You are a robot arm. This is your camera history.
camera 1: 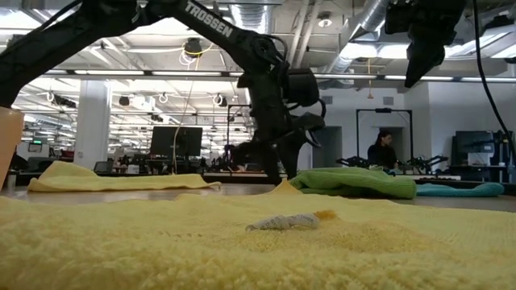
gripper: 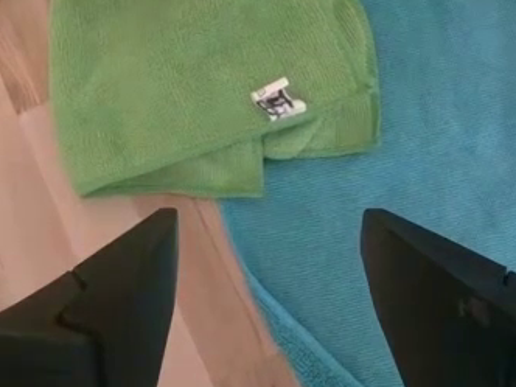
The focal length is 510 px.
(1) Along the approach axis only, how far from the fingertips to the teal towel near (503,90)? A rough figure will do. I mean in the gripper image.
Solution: 19 cm
